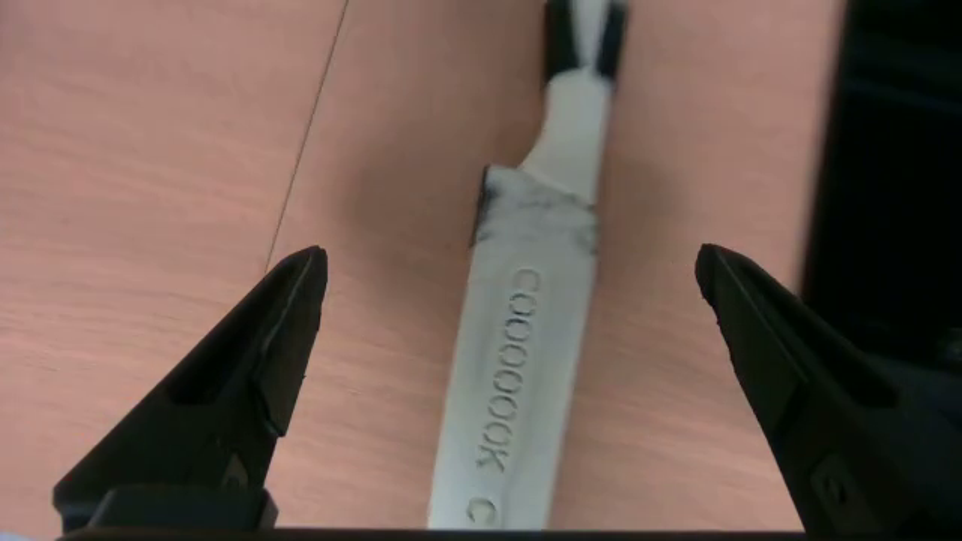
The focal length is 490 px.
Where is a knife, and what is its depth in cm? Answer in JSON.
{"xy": [529, 374], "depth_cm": 17.9}
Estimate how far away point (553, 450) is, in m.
0.18
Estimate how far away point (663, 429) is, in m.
0.19
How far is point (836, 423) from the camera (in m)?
0.08
